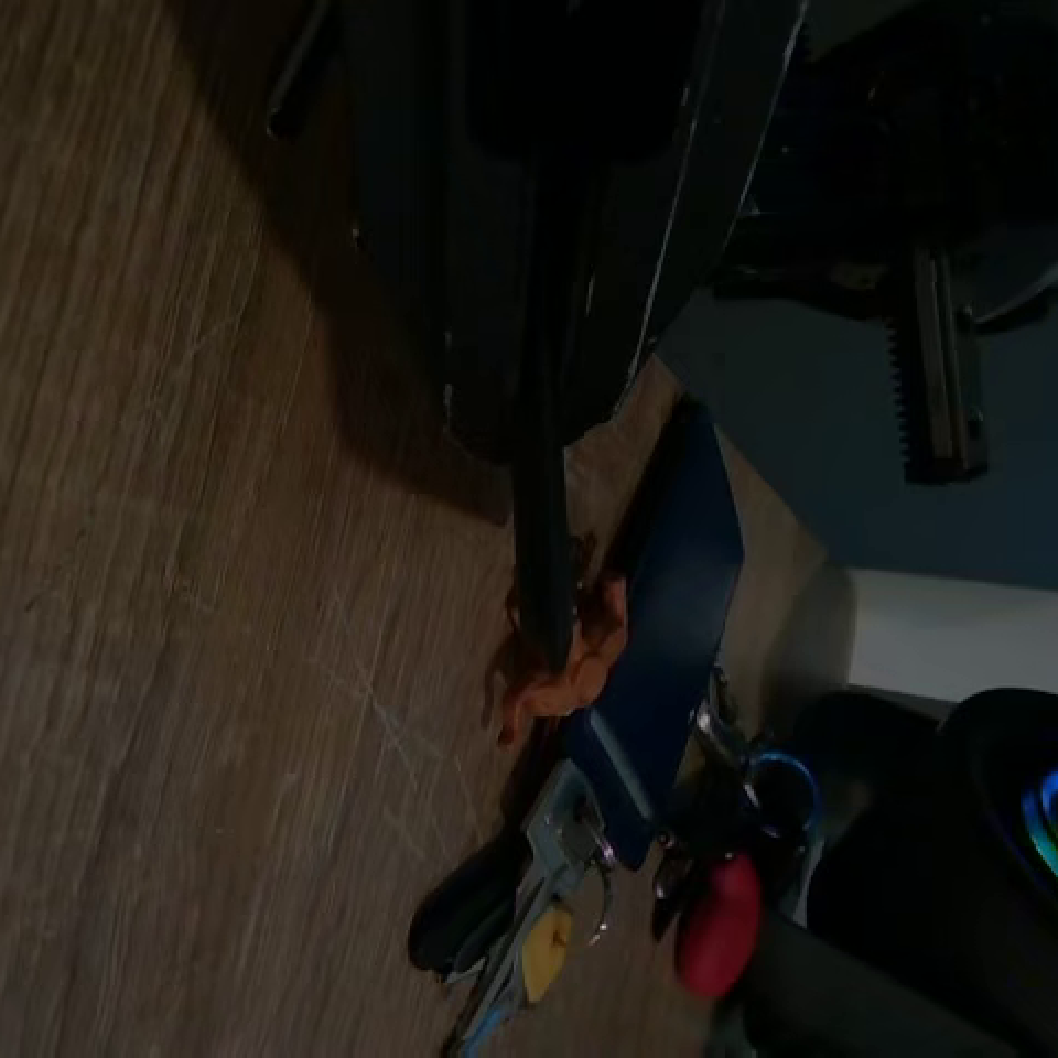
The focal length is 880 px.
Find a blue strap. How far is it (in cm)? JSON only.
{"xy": [675, 583], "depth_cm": 21.9}
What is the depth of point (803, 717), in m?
0.388
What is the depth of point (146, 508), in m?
0.097
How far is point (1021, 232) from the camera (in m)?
0.147
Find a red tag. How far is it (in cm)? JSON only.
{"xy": [719, 922], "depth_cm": 27.4}
